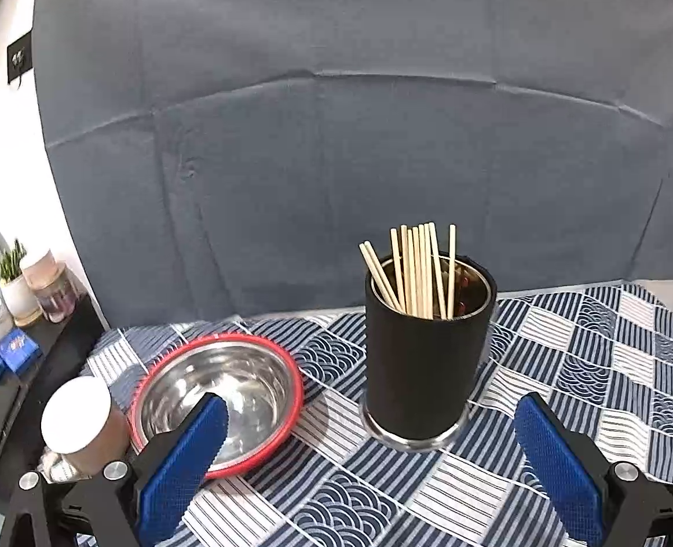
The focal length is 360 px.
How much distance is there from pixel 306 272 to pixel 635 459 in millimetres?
474

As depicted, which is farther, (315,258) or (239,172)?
(315,258)

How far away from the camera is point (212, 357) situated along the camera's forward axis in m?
0.380

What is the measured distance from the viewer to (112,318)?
1.630ft

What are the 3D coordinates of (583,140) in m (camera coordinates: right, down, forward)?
(0.333, -0.191, 0.380)

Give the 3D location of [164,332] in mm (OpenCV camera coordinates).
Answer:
(-260, 84, 486)

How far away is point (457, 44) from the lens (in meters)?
0.325

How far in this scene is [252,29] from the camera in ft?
1.018

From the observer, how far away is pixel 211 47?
31.6 cm

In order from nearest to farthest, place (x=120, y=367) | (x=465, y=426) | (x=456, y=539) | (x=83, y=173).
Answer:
1. (x=456, y=539)
2. (x=465, y=426)
3. (x=83, y=173)
4. (x=120, y=367)

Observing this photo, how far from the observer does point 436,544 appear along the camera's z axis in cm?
22.8

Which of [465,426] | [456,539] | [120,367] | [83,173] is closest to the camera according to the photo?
[456,539]

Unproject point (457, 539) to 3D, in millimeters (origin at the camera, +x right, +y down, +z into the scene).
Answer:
(99, 227, 229)

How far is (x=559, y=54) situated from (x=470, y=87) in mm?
140

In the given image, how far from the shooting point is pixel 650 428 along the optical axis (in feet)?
0.892

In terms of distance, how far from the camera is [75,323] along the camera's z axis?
430 mm

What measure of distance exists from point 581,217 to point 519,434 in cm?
48.5

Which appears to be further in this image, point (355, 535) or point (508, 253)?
point (508, 253)

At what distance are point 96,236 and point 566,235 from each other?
2.277ft

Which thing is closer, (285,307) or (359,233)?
(359,233)

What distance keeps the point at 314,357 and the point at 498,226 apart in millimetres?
301

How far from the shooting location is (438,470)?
0.959 ft

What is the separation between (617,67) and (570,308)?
15.09 inches
